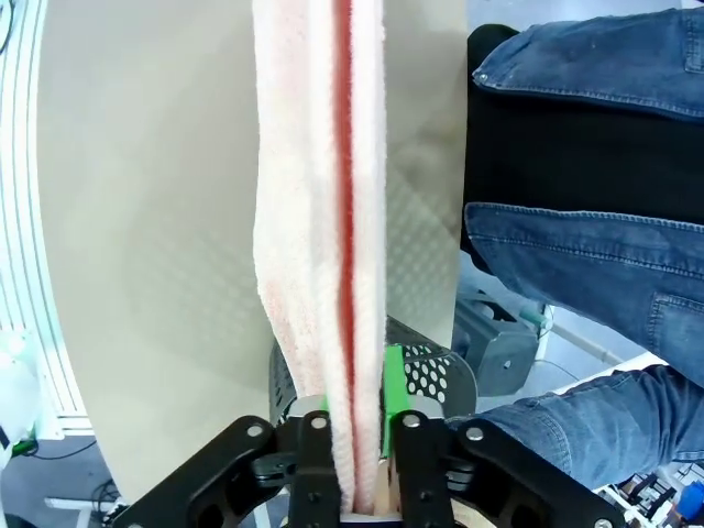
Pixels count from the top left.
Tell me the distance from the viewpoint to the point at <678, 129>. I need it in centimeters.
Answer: 26 cm
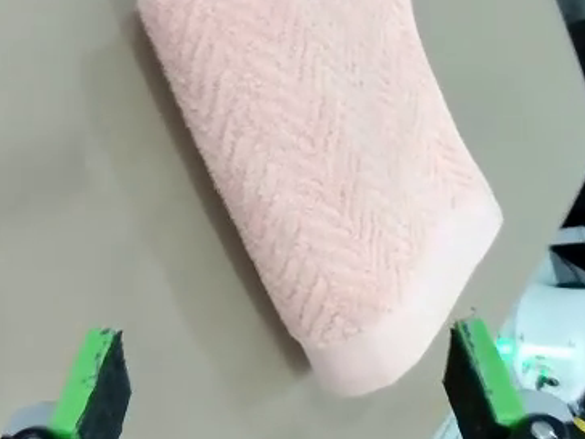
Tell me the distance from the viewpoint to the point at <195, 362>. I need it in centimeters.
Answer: 30 cm
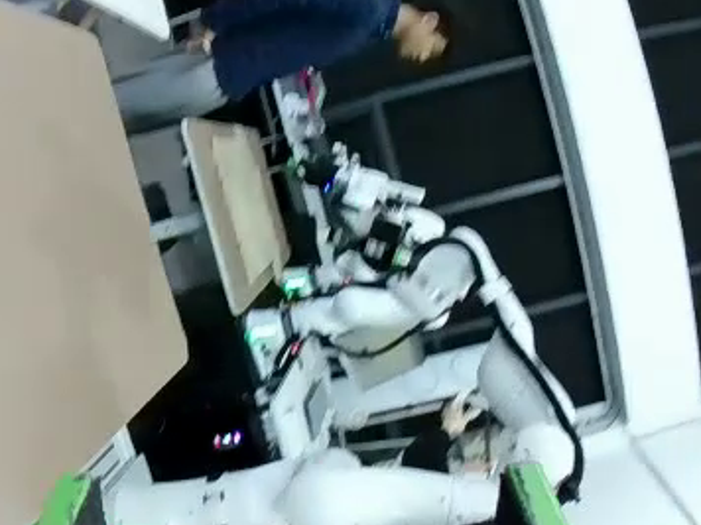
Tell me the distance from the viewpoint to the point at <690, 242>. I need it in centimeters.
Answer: 461 cm
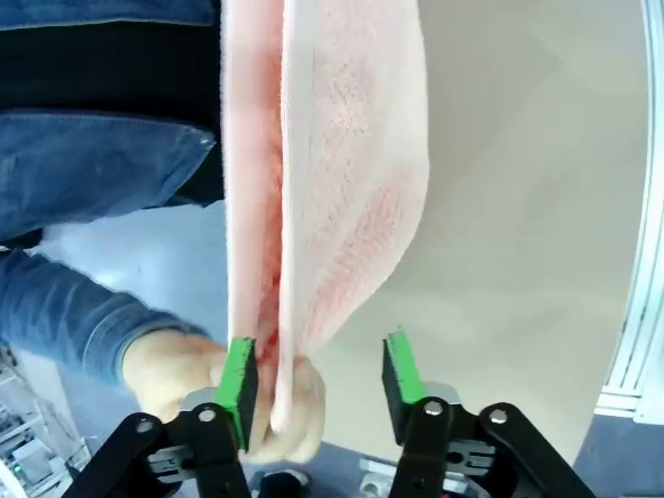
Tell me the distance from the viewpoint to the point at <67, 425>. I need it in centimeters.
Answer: 327 cm
